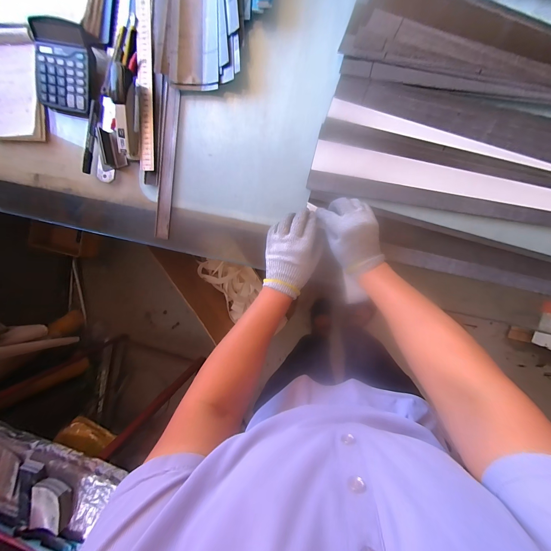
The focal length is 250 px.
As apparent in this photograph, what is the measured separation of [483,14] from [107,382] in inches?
80.60

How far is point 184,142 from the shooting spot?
50.4 cm

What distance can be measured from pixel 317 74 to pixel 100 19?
0.442 meters

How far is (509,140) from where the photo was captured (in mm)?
403

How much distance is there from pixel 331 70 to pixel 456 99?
8.46 inches

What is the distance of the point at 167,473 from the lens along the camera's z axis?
0.760 ft

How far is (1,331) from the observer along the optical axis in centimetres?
107.3

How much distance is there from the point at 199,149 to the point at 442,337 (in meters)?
0.514

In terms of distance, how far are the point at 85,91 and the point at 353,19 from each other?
0.528 m

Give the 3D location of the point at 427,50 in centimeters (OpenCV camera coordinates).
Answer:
(24.8, -36.8, 41.4)

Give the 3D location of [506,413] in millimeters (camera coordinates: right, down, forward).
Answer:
(208, 124, 228)

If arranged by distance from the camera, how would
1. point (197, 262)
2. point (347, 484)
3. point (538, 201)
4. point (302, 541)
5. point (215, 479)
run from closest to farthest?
point (302, 541) < point (347, 484) < point (215, 479) < point (538, 201) < point (197, 262)

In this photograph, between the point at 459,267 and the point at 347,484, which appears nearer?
the point at 347,484

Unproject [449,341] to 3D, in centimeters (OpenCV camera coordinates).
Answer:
(19.9, 7.6, 28.9)

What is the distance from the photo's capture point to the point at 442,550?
5.96 inches

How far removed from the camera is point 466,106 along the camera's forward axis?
1.330 ft

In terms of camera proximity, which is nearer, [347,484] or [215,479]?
[347,484]

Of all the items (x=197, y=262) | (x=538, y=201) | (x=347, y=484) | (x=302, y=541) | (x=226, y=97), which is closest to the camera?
(x=302, y=541)

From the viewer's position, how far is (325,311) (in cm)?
130.4

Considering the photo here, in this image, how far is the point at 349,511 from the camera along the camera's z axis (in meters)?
0.181

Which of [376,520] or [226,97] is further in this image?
[226,97]

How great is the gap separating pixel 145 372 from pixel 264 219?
155.1cm

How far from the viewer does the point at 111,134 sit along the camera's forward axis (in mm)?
523
